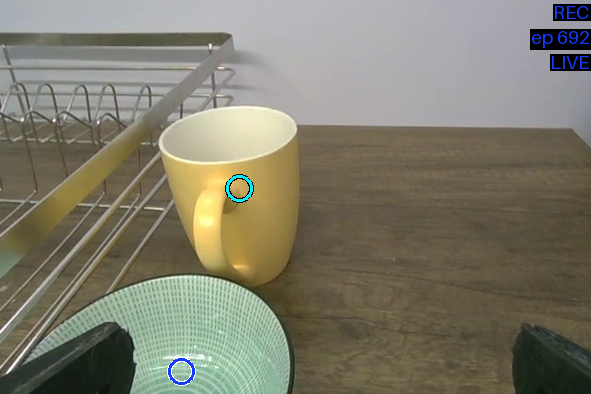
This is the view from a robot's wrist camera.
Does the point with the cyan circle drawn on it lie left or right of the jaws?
left
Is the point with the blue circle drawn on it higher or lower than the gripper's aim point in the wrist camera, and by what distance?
3.5 in down
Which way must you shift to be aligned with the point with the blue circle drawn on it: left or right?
left
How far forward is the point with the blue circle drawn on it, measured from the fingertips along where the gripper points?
2.9 in
